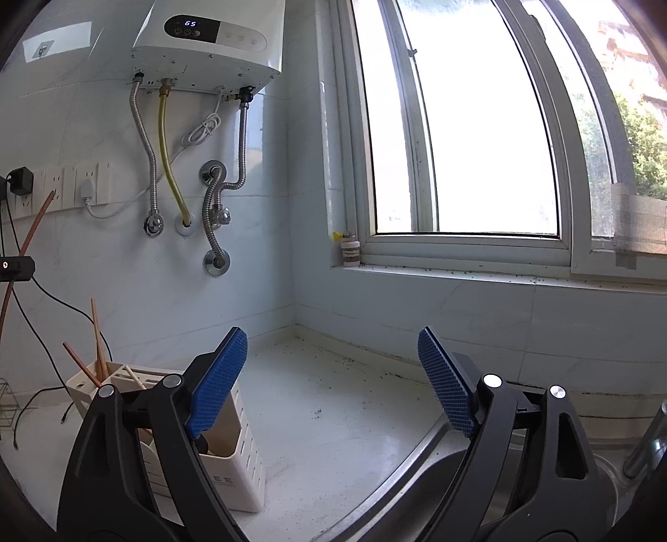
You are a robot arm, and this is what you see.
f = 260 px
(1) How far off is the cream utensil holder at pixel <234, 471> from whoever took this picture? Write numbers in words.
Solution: sixteen centimetres
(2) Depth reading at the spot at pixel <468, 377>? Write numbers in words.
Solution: seven centimetres
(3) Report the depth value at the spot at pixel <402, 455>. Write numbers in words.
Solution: twenty-seven centimetres
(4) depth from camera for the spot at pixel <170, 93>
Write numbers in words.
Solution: forty-one centimetres
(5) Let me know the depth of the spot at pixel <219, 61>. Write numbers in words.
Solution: thirty-five centimetres
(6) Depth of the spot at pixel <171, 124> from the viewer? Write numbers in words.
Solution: forty-three centimetres
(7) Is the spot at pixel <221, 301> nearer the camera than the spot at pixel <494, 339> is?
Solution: nope
